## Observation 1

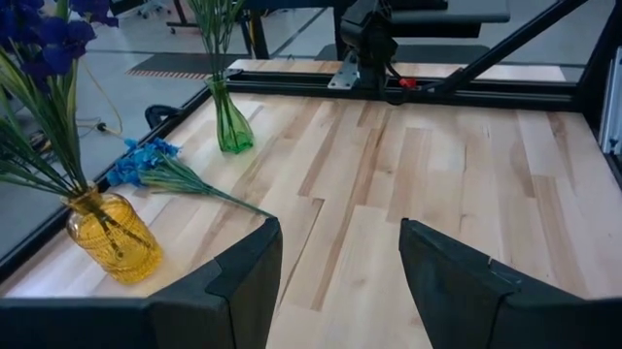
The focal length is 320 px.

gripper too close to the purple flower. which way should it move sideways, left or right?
right
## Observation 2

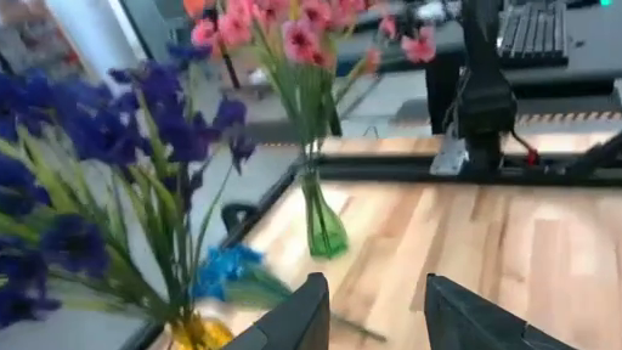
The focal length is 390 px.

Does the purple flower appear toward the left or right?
left
